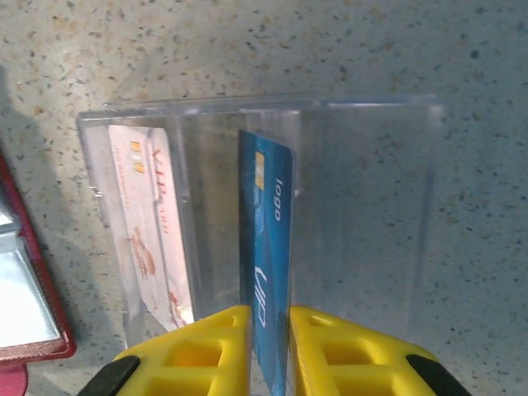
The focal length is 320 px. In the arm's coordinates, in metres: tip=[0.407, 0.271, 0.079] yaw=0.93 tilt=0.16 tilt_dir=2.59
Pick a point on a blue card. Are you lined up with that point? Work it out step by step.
Blue card: at (266, 214)
Where the gripper would land: (270, 303)
Offset right in the image ≈ 0.000 m
Offset up in the image ≈ 0.027 m
Image right, in the arm's axes = (cos(yaw), sin(yaw)) = (cos(0.93), sin(0.93)) = (0.598, 0.802)
Image up, in the arm's axes = (-sin(yaw), cos(yaw)) = (-0.802, 0.598)
Move = offset right * image right + offset up * image up = 0.000 * (0.598, 0.802) + 0.027 * (-0.802, 0.598) = (-0.022, 0.016) m
New position = tip + move = (0.407, 0.271) + (-0.022, 0.016) = (0.385, 0.287) m
Distance to move = sqrt((-0.022)^2 + 0.016^2) = 0.027 m
Lined up (within 0.02 m)? 0.027 >= 0.02, so no
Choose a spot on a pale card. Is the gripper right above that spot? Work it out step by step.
Pale card: at (144, 214)
Where the gripper would land: (270, 303)
Offset right in the image ≈ -0.049 m
Offset up in the image ≈ 0.019 m
Image right, in the arm's axes = (cos(yaw), sin(yaw)) = (cos(0.93), sin(0.93)) = (0.598, 0.802)
Image up, in the arm's axes = (-sin(yaw), cos(yaw)) = (-0.802, 0.598)
Move = offset right * image right + offset up * image up = -0.049 * (0.598, 0.802) + 0.019 * (-0.802, 0.598) = (-0.045, -0.028) m
New position = tip + move = (0.407, 0.271) + (-0.045, -0.028) = (0.362, 0.243) m
Distance to move = sqrt((-0.045)^2 + (-0.028)^2) = 0.053 m
Lined up (within 0.02 m)? 0.053 >= 0.02, so no
